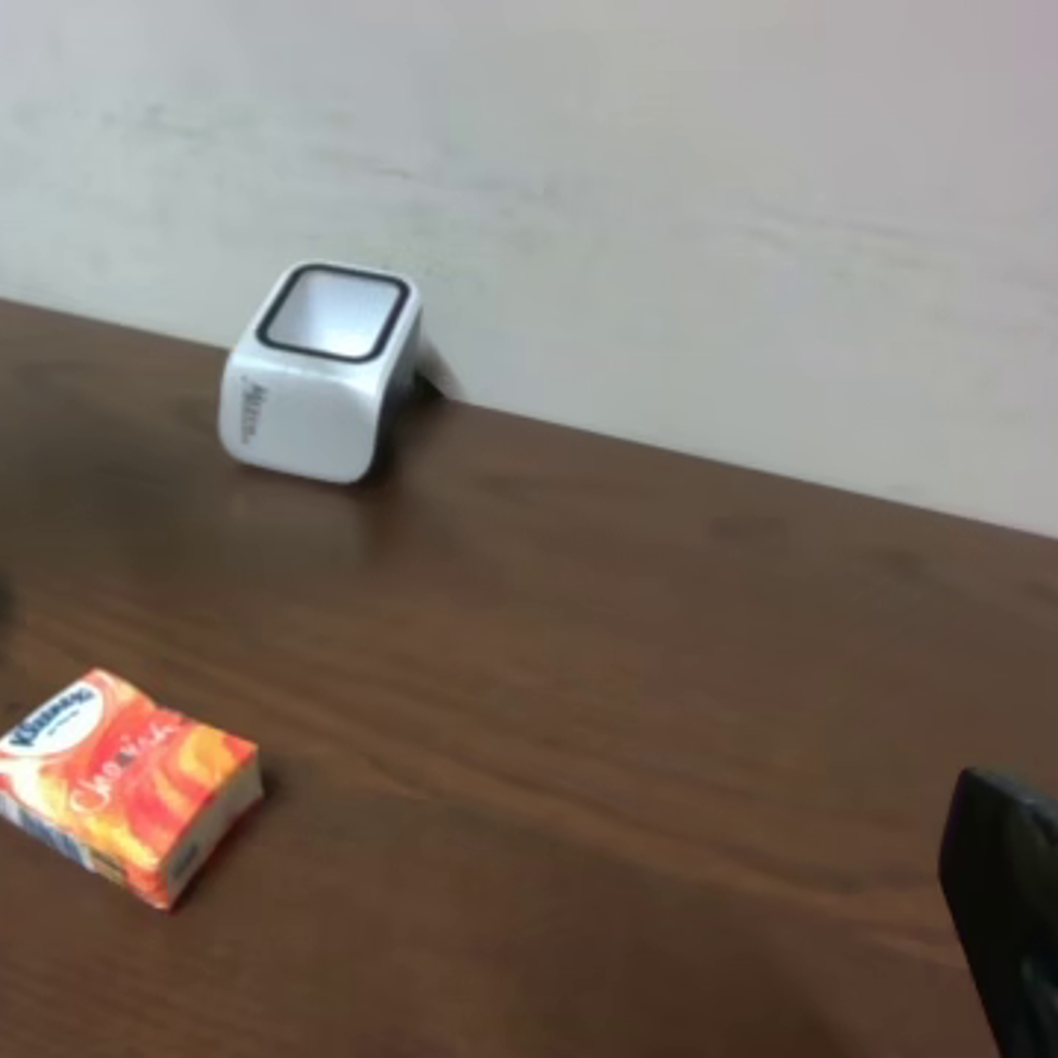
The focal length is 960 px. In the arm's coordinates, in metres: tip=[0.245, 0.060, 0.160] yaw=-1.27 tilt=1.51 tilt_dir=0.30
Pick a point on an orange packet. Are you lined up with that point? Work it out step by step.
Orange packet: at (119, 780)
Spot straight below the gripper: below the image
Offset right in the image ≈ -0.083 m
Offset up in the image ≈ 0.145 m
Image right, in the arm's axes = (cos(yaw), sin(yaw)) = (cos(-1.27), sin(-1.27)) = (0.296, -0.955)
Image up, in the arm's axes = (-sin(yaw), cos(yaw)) = (0.955, 0.296)
Move = offset right × image right + offset up × image up = -0.083 × (0.296, -0.955) + 0.145 × (0.955, 0.296) = (0.114, 0.122) m
New position = tip + move = (0.245, 0.060) + (0.114, 0.122) = (0.359, 0.182) m
Length of the move = √(0.114² + 0.122²) = 0.167 m
Lined up (within 0.02 m)? 0.167 ≥ 0.02, so no
